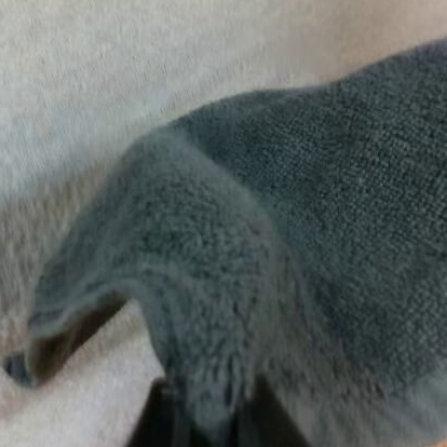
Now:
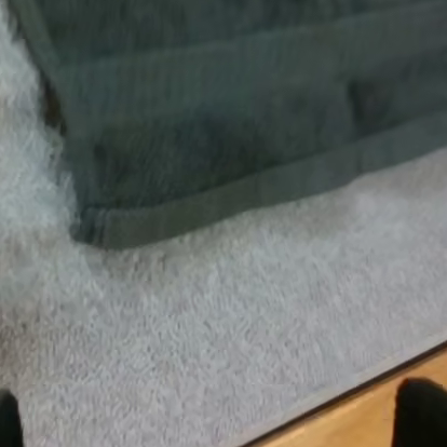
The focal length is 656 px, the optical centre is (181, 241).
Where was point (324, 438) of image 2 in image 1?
out of view
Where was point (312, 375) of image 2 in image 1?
out of view
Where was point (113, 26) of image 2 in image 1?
[22, 362]
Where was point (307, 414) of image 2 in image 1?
out of view
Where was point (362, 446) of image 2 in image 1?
out of view
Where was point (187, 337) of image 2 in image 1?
out of view
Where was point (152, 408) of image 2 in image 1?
out of view
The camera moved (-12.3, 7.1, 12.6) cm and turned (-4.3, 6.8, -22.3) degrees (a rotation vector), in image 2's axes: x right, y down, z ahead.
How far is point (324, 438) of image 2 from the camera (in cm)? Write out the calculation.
Same point in image 1: out of view, so can't triangulate
Estimated depth ≈ 28.9 cm
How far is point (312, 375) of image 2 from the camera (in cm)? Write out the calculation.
Same point in image 1: out of view, so can't triangulate
Estimated depth ≈ 28.6 cm
